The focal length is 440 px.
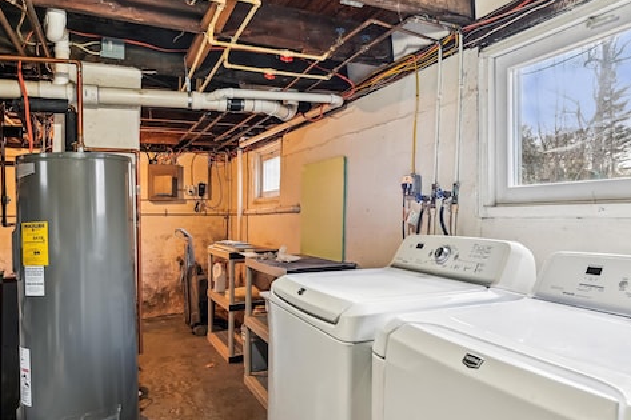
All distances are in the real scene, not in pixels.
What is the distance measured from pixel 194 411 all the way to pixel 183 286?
8.23 feet

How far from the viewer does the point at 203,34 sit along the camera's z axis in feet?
7.35

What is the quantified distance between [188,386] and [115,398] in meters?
1.27

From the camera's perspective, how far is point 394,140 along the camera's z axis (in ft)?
8.44

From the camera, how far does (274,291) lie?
5.47ft

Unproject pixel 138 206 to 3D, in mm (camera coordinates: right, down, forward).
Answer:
(-1031, -23, 2651)

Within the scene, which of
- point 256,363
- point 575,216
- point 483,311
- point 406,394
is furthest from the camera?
point 256,363

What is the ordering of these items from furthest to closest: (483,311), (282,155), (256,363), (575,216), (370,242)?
(282,155) > (256,363) > (370,242) > (575,216) > (483,311)

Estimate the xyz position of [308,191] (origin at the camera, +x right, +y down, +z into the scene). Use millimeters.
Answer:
(-49, -151, 3601)

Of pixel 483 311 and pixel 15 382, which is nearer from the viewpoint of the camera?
pixel 483 311

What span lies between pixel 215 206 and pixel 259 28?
4.12m

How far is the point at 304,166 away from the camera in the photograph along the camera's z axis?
3705mm

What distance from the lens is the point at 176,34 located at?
2.71m

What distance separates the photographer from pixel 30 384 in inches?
78.0

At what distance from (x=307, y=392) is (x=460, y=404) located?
0.64 metres

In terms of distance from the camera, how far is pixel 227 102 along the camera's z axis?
2.95 meters

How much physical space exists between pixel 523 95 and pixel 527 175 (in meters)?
0.35

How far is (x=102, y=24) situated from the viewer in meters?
2.52

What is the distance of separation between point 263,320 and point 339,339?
2.10m

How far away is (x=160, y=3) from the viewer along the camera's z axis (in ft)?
6.93

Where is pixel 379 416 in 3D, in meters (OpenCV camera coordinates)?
(0.16, 0.50, 1.06)

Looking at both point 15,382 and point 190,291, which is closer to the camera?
point 15,382

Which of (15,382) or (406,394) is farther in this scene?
(15,382)
